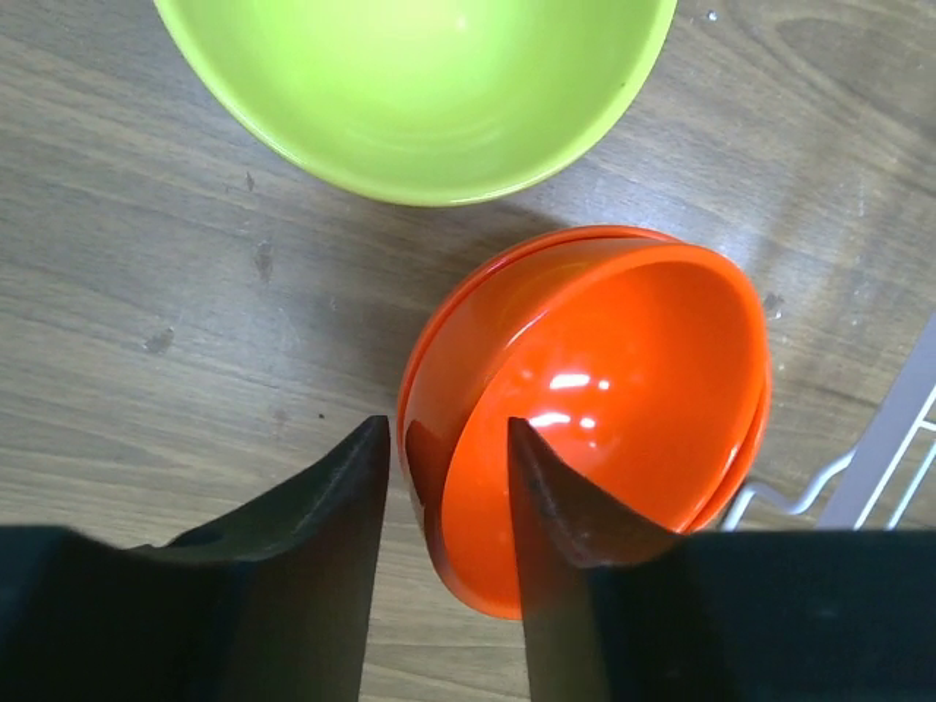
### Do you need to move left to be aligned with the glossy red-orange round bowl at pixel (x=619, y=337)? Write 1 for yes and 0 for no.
0

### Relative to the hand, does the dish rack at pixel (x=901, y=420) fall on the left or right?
right

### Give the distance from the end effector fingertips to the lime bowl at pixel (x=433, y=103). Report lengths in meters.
0.087

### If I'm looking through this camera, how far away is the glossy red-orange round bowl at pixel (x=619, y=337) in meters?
0.188

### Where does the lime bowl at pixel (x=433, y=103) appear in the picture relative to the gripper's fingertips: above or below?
above

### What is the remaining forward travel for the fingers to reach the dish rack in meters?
0.023

